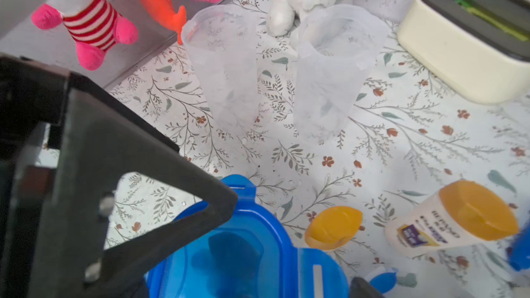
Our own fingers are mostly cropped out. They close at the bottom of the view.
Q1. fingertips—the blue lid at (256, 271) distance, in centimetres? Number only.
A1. 2.5

